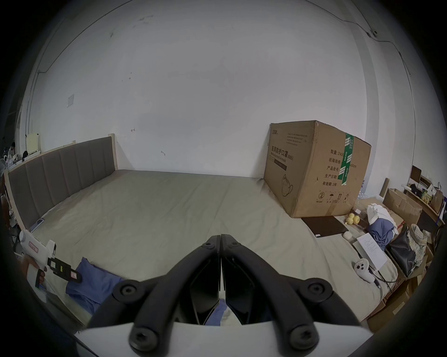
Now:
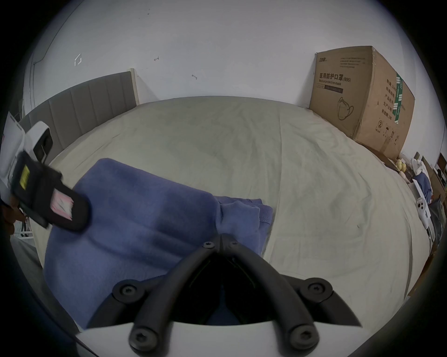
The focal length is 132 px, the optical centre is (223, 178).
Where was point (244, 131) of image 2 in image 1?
[180, 238]
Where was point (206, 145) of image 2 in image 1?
[154, 252]
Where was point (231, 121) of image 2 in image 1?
[175, 225]
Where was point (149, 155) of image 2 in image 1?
[123, 254]
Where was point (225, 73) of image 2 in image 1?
[188, 151]
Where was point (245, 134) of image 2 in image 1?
[180, 242]
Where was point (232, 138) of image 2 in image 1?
[170, 246]
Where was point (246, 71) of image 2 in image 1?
[206, 150]
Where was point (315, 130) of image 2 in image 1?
[245, 223]
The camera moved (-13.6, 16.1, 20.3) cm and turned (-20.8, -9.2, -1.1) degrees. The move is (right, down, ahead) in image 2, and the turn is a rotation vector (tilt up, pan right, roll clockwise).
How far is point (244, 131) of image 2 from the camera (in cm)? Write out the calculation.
Match in image 1: (180, 238)
Lens distortion: too large to triangulate
Estimated depth: about 30.9 cm
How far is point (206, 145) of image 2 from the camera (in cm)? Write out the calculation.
Match in image 1: (154, 252)
Lens distortion: too large to triangulate
Estimated depth: about 25.4 cm
